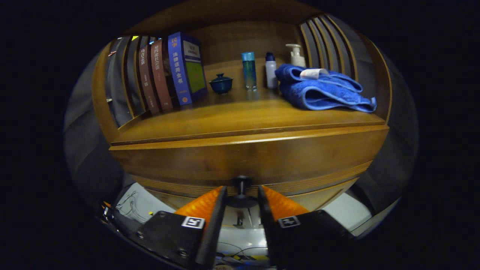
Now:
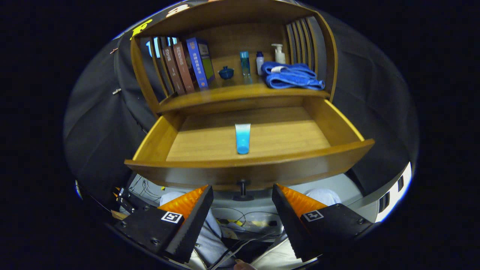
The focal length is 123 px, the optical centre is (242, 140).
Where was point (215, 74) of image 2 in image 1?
[207, 86]
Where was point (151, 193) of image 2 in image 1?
[138, 215]
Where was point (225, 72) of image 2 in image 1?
[220, 82]
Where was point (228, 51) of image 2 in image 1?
[227, 55]
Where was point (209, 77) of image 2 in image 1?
[196, 90]
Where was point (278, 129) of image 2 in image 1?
hidden
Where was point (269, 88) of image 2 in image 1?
[295, 109]
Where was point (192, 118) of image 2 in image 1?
hidden
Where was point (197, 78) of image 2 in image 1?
[176, 90]
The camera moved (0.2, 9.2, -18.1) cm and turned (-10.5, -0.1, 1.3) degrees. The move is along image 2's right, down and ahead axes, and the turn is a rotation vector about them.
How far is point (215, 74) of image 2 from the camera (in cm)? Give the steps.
In image 1: (207, 86)
Lens distortion: too large to triangulate
Estimated depth ≈ 56.9 cm
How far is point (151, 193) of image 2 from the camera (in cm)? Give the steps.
In image 1: (138, 215)
Lens distortion: too large to triangulate
Estimated depth ≈ 86.9 cm
